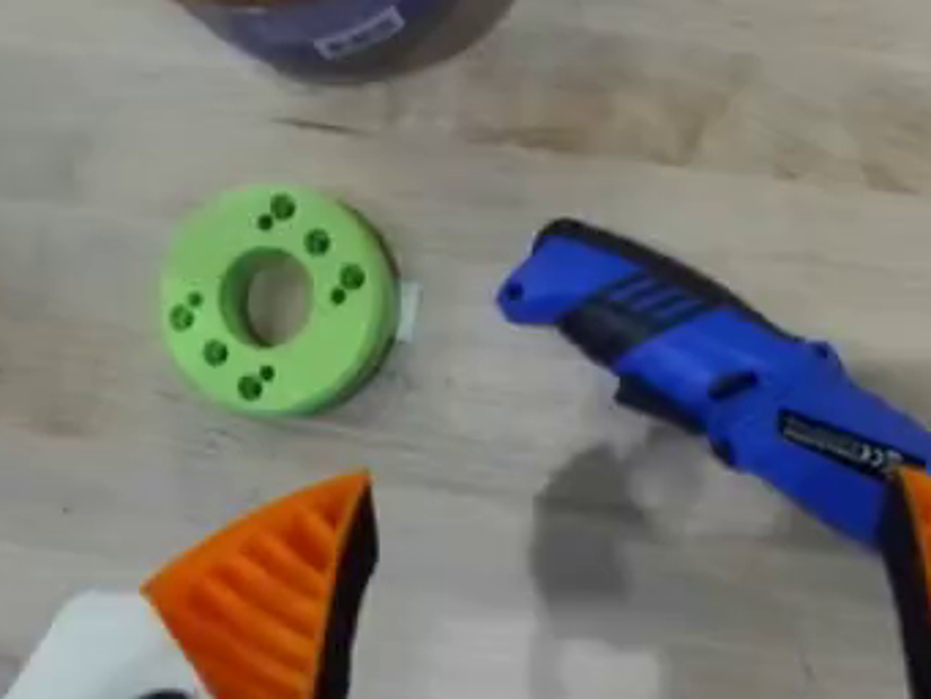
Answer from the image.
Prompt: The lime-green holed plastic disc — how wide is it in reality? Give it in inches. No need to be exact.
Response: Around 4 inches.

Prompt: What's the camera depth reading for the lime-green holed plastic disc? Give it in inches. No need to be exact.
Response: Around 15 inches.

